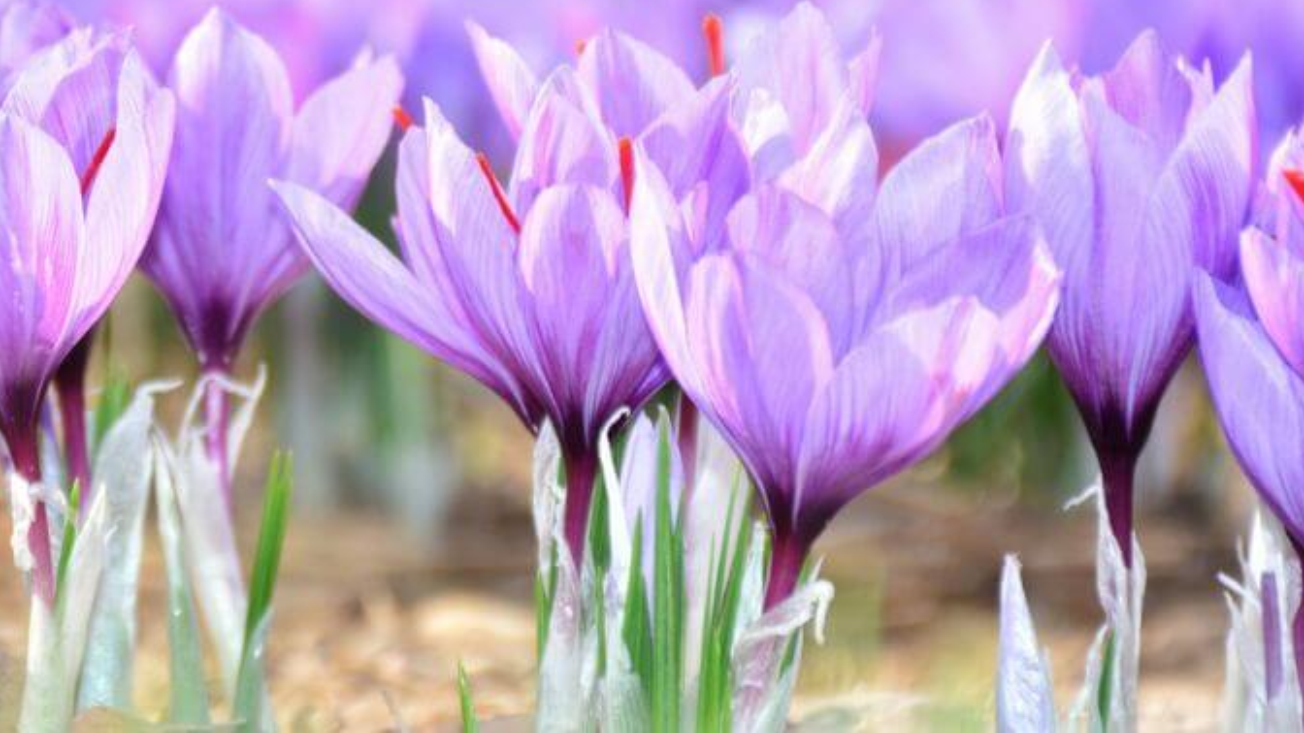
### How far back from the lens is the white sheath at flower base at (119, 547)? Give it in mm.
456 millimetres

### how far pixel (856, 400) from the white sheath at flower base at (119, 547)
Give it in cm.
9.8 centimetres

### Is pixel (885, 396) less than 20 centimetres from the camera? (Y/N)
N

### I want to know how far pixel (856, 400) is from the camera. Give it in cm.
41.3 centimetres

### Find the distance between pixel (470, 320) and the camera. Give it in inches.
17.2 inches

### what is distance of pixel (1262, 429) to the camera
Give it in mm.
429 millimetres

